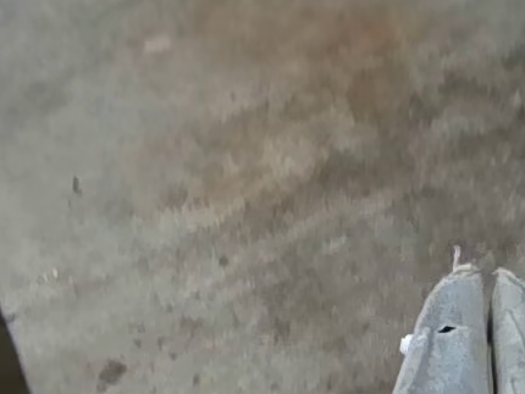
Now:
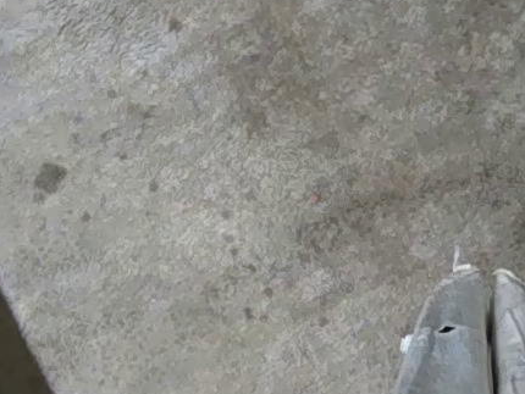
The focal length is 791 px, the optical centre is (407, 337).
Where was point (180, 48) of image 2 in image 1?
[226, 277]
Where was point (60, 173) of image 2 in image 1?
[121, 369]
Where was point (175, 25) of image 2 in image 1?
[223, 261]
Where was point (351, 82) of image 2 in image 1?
[357, 301]
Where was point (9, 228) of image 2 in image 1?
out of view
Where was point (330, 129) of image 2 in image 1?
[340, 335]
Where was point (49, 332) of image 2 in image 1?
out of view
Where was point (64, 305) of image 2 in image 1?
out of view
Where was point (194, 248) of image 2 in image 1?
out of view
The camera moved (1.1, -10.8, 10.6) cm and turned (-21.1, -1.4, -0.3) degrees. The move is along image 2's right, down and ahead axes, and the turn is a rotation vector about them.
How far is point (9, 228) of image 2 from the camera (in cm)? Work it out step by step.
Same point in image 1: out of view, so can't triangulate
Depth by eye ≈ 55.7 cm
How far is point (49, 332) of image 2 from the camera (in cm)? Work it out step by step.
Same point in image 1: out of view, so can't triangulate
Depth by eye ≈ 56.0 cm
